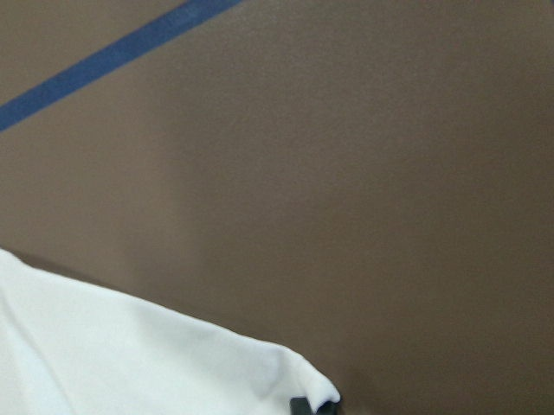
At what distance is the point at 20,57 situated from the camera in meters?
0.17

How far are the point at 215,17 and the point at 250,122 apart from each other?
4.3cm

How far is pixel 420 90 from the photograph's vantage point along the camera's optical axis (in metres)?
0.14

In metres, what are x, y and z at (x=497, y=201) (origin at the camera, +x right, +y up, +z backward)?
(0.077, 0.002, -0.141)

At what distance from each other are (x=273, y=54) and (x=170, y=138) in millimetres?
53

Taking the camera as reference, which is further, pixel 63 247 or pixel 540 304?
pixel 63 247

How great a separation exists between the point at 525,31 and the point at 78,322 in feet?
0.68

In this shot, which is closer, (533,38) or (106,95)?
(533,38)

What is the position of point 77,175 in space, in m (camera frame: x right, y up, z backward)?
(-0.086, 0.013, -0.171)

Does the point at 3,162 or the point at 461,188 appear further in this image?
the point at 3,162

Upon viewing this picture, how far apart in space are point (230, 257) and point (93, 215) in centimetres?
6.2

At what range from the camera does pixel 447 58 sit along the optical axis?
141 mm

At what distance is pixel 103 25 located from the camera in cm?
16.4

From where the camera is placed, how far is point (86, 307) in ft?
0.57

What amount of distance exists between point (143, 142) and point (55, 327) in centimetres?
9.1

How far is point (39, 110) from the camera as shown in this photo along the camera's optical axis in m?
0.17

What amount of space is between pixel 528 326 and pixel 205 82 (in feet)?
0.49

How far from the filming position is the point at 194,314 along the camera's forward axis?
0.17 meters

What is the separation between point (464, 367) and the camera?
0.15 meters

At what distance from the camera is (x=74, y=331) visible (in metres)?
0.17

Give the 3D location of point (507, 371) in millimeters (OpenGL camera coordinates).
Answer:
(83, -60, -144)
